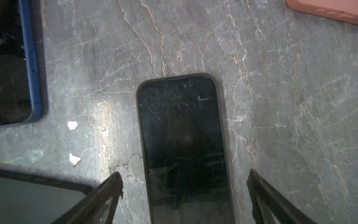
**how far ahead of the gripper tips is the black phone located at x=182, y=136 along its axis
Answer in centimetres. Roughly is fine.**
Approximately 3cm.

